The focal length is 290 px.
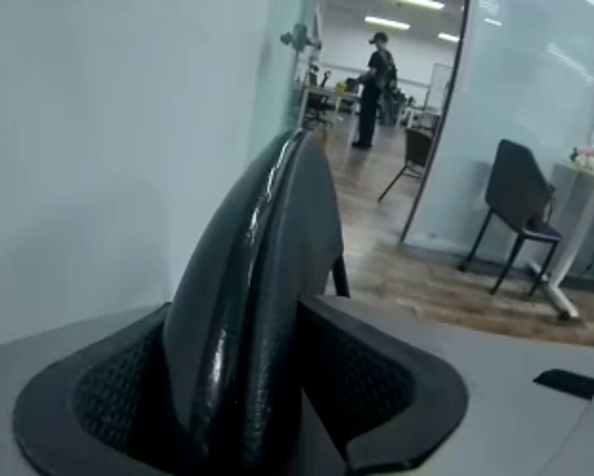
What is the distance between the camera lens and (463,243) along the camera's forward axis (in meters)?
1.954

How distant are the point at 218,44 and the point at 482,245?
2094 millimetres

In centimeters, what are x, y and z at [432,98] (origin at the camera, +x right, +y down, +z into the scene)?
(261.3, -241.5, 486.2)

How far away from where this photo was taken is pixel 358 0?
4021 millimetres

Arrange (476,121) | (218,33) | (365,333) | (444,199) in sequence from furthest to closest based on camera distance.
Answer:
(444,199), (476,121), (218,33), (365,333)

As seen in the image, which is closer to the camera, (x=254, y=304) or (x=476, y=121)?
(x=254, y=304)

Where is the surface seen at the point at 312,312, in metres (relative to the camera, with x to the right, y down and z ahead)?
(0.006, 0.027, 0.107)

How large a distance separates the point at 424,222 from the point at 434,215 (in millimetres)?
78

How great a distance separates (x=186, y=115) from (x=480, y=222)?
2.019m

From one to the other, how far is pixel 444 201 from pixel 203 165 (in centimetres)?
168.2

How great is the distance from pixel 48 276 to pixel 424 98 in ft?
19.551

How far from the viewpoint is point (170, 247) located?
537mm

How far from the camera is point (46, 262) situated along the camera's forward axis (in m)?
0.219

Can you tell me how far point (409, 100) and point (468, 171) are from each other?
12.772 feet

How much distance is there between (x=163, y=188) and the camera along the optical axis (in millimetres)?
426

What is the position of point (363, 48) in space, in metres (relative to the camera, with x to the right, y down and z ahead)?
(1.332, -3.236, 4.449)

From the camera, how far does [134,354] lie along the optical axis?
0.082 metres

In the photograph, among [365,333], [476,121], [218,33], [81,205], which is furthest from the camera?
[476,121]

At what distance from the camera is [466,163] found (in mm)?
1686

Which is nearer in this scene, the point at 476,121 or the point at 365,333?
the point at 365,333

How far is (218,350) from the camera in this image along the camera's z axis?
9.3cm

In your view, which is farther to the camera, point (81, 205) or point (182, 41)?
point (182, 41)

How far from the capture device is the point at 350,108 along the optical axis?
499.6 cm
